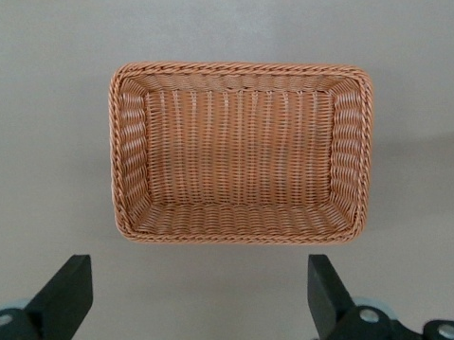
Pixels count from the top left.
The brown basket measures 23.8 centimeters across.
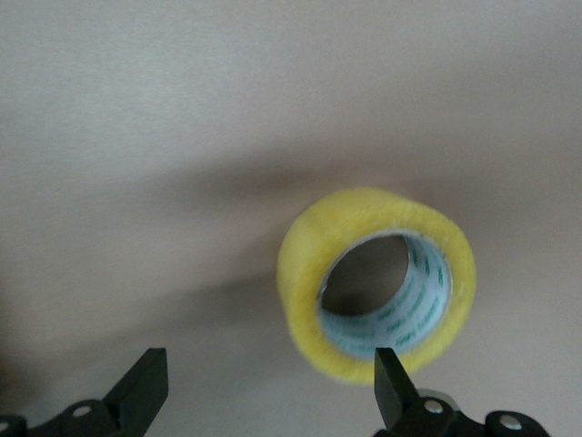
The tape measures 10.9 centimeters across.
